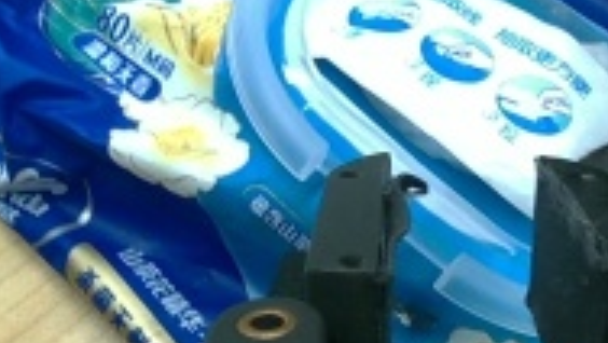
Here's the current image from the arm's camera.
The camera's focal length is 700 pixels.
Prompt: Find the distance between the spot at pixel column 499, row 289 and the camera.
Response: Close to 11 cm.

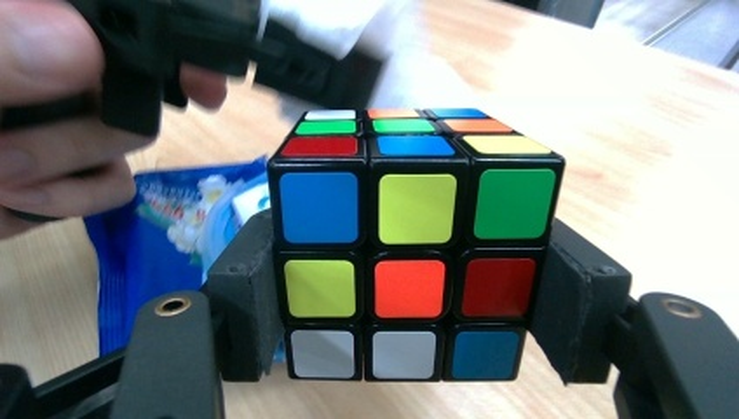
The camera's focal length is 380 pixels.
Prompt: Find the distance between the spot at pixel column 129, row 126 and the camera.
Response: Close to 12 cm.

